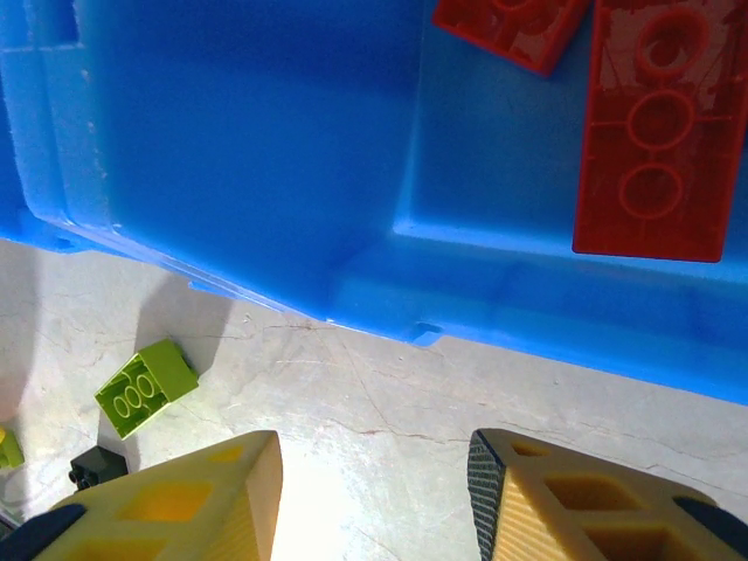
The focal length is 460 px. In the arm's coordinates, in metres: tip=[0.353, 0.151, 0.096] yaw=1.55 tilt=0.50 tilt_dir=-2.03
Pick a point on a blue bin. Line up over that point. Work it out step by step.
Blue bin: at (234, 140)
Spot straight below the gripper: (478, 327)
Error right in the image ≈ -0.025 m
Error up in the image ≈ 0.061 m
Image right, in the arm's axes = (cos(yaw), sin(yaw)) = (cos(1.55), sin(1.55)) = (0.021, 1.000)
Image up, in the arm's axes = (-sin(yaw), cos(yaw)) = (-1.000, 0.021)
Move = error right × image right + error up × image up = -0.025 × (0.021, 1.000) + 0.061 × (-1.000, 0.021) = (-0.062, -0.024) m
New position = tip + move = (0.353, 0.151) + (-0.062, -0.024) = (0.291, 0.127) m
Distance to move = √((-0.062)² + (-0.024)²) = 0.066 m
Lined up to begin with (within 0.02 m)? 0.066 ≥ 0.02, so no
